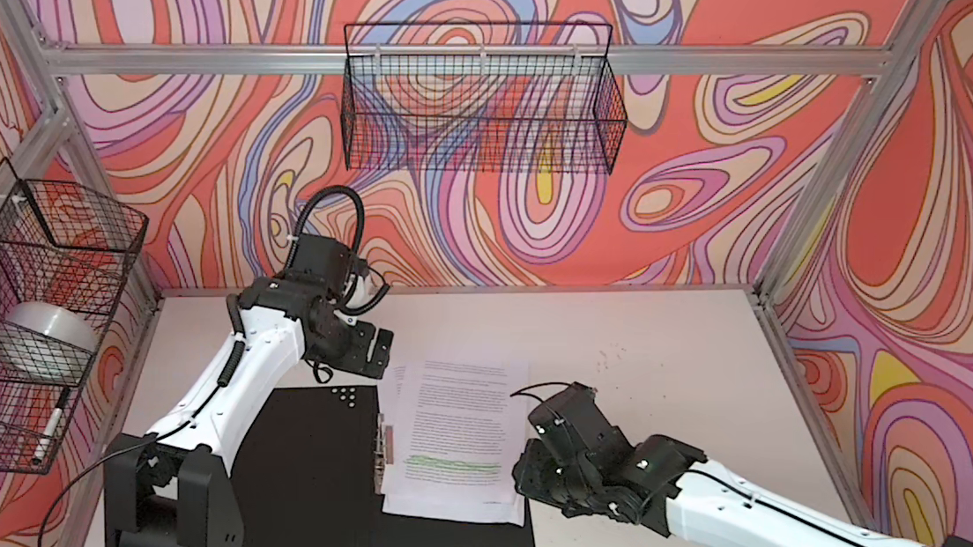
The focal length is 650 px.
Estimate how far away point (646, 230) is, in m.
1.184
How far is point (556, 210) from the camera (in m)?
1.157
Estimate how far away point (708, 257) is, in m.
1.250
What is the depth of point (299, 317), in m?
0.633
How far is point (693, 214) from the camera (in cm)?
115.9
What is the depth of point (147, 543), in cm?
56.2
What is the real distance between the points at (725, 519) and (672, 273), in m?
0.836
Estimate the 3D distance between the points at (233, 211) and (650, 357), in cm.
78.2
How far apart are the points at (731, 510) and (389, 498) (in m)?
0.531
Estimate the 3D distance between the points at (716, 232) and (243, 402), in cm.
97.1
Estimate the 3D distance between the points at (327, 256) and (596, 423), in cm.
34.1
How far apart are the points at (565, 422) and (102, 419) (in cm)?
83.1
